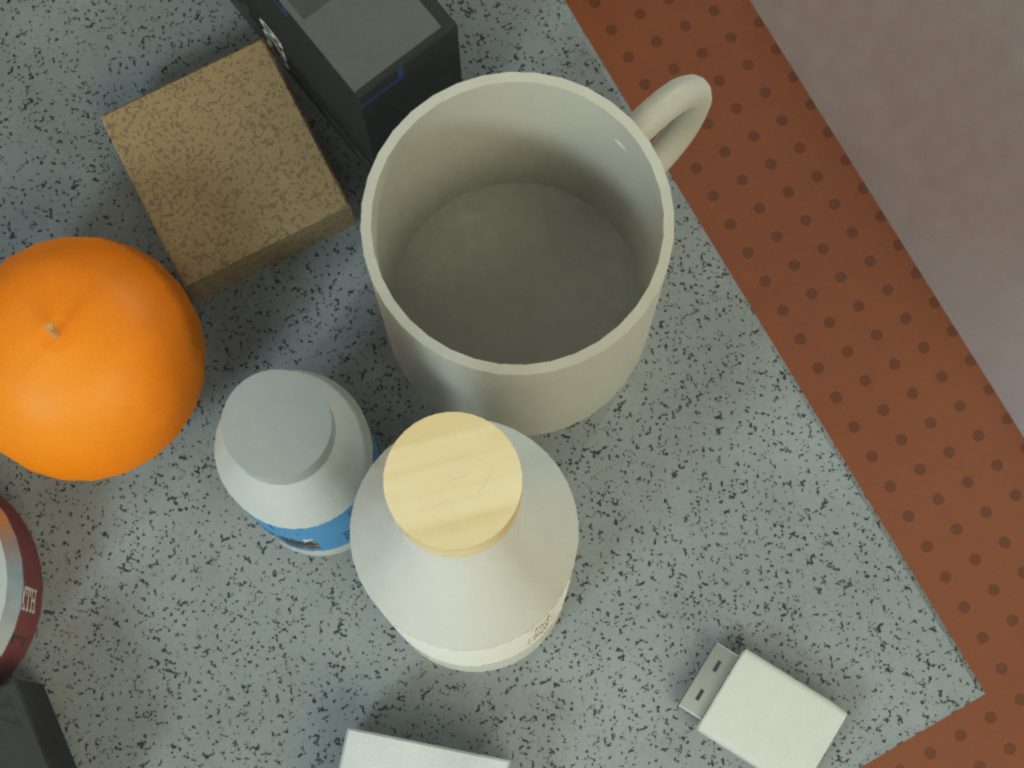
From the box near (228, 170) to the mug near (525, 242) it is 4.0 inches.
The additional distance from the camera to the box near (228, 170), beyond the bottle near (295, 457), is 4.7 inches.
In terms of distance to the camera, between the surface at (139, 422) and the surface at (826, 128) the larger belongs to the surface at (826, 128).
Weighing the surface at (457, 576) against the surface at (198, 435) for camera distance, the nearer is the surface at (457, 576).
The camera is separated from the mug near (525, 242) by 26.5 inches.
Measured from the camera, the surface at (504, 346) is 26.2 inches away.
